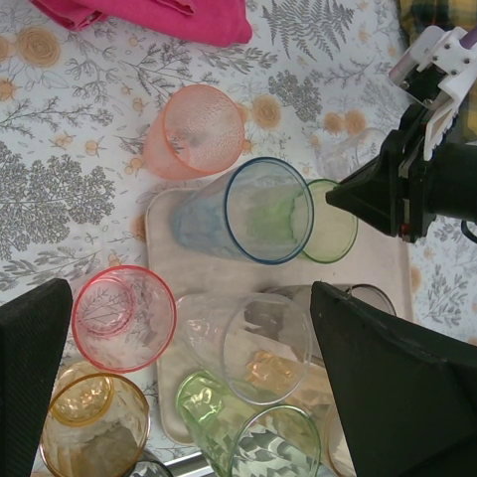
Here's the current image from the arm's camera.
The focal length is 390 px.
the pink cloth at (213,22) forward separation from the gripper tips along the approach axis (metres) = 0.37
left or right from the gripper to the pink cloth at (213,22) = right
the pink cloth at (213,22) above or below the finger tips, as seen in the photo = above
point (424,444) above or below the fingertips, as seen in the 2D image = below
